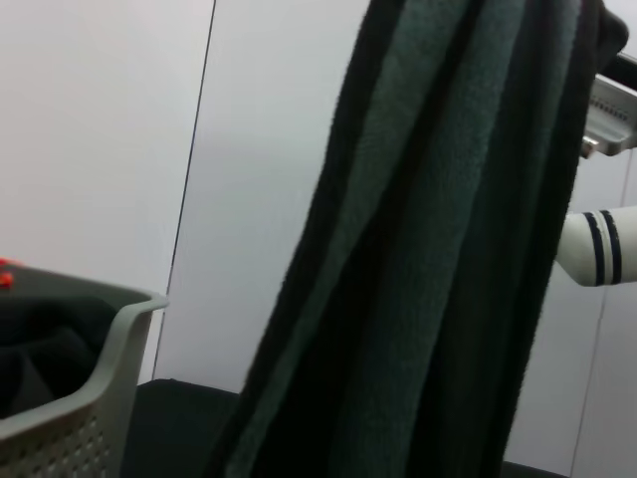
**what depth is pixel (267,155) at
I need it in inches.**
About 32.8 inches.

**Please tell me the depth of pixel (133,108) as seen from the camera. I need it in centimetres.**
About 69.9 centimetres.

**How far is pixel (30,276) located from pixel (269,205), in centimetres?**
About 47.7 centimetres.

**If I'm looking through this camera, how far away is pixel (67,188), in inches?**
About 24.1 inches.

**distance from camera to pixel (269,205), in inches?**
About 32.8 inches.

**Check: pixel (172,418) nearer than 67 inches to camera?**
Yes.

